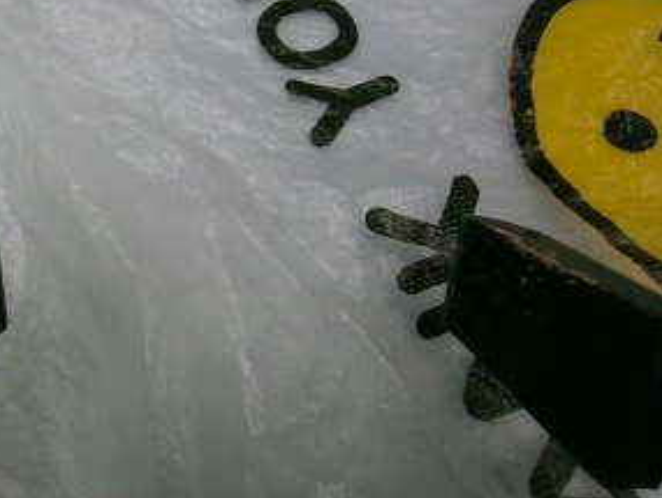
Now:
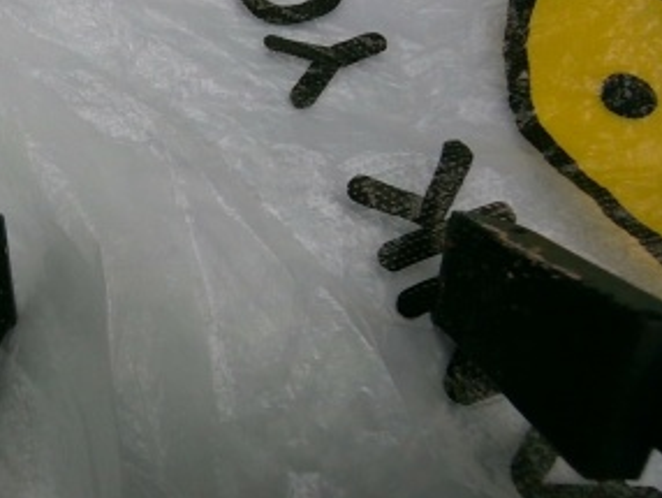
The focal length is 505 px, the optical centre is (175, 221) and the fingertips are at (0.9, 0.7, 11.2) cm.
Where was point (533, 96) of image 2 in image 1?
[538, 132]
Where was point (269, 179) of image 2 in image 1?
[292, 213]
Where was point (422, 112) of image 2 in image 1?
[433, 148]
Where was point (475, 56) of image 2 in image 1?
[482, 96]
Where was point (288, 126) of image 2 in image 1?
[308, 163]
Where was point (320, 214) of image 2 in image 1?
[340, 243]
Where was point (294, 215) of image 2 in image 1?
[316, 245]
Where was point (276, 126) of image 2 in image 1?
[297, 163]
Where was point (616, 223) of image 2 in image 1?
[621, 251]
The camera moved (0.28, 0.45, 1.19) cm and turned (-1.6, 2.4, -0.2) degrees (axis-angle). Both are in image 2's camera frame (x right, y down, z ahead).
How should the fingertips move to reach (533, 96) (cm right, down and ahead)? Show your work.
Same point in image 1: (538, 132)
Lens distortion: small
With the camera's turn undone = (538, 132) rotated by (1.6, -2.4, 0.2) degrees = (509, 121)
Parallax in y = 121 - 96 = 25 px
Pixels from centre = 121 - 221 = -100 px
Depth = (focal length · move down - pixels from centre · move ahead) / parallax = (505 · 0.45 - (-100) · 1.19) / 25 = (227.25 - (-119)) / 25 = 346.25 / 25 = 13.8 cm
Right of the camera = (x - centre x) · depth / focal length = (533 - 175) · 13.8 / 505 = 9.8 cm
Down from the camera = (y - centre y) · depth / focal length = (96 - 221) · 13.8 / 505 = -3.4 cm
From the fingertips = (right, down, depth) - fingertips = (9.8, -3.4, 13.8) - (0.9, 0.7, 11.2) = (8.9, -4.1, 2.6) cm
Between the fingers? no
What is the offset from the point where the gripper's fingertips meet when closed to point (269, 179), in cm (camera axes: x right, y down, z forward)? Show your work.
Same point in image 1: (292, 213)
Lens distortion: small
With the camera's turn undone = (292, 213) rotated by (1.6, -2.4, 0.2) degrees = (270, 199)
Parallax in y = 199 - 179 = 20 px
Pixels from centre = 199 - 221 = -22 px
Depth = (focal length · move down - pixels from centre · move ahead) / parallax = (505 · 0.45 - (-22) · 1.19) / 20 = (227.25 - (-26.18)) / 20 = 253.43 / 20 = 12.7 cm
Right of the camera = (x - centre x) · depth / focal length = (269 - 175) · 12.7 / 505 = 2.4 cm
Down from the camera = (y - centre y) · depth / focal length = (179 - 221) · 12.7 / 505 = -1.1 cm
From the fingertips = (right, down, depth) - fingertips = (2.4, -1.1, 12.7) - (0.9, 0.7, 11.2) = (1.5, -1.8, 1.5) cm
Between the fingers? no
